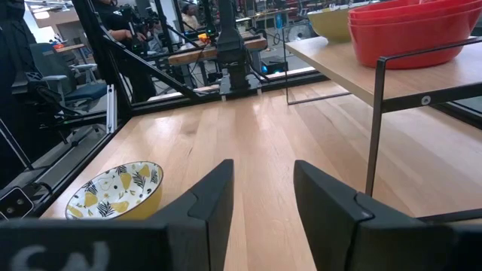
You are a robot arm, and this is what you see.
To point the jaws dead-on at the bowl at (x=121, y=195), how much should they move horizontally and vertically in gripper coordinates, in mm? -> It's 191mm to the left and 155mm down.
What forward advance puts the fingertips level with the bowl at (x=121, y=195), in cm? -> 21.6cm forward.
